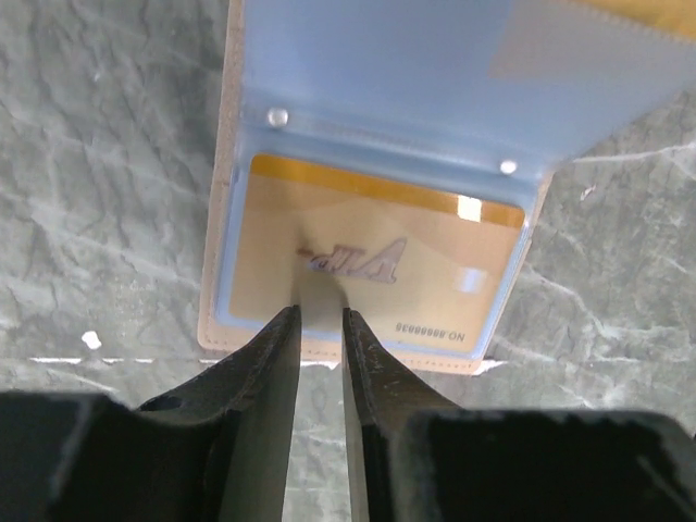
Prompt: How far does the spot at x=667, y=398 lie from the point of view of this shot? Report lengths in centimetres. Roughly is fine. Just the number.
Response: 20

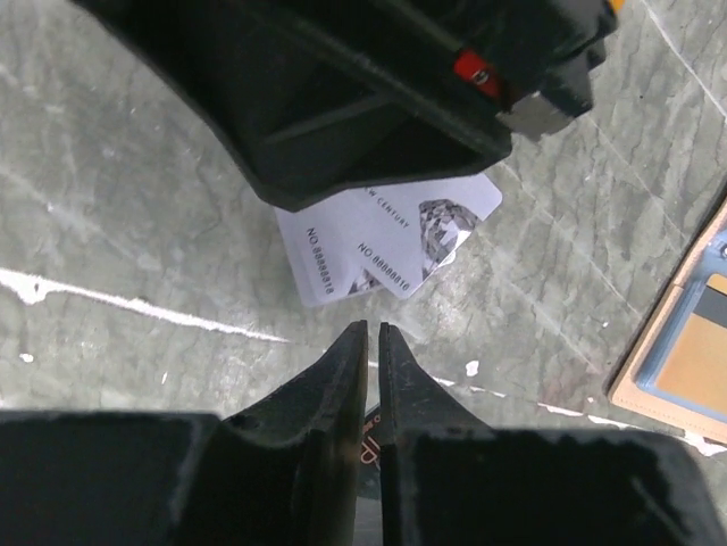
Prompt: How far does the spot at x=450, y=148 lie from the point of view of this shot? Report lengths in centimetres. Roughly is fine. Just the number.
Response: 9

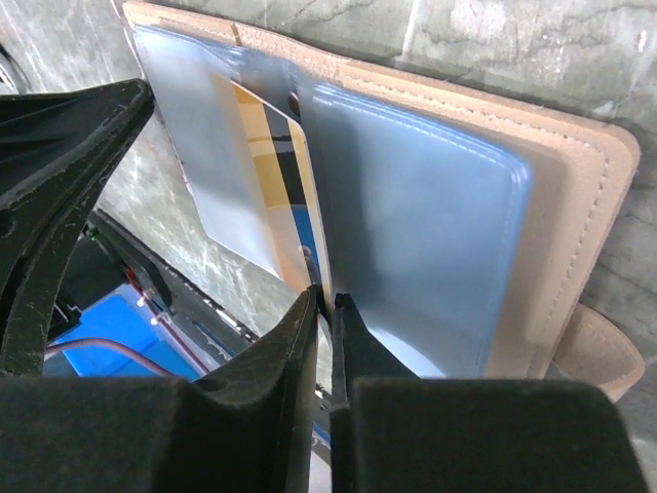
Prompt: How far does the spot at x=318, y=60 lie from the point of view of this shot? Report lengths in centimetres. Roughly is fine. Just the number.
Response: 10

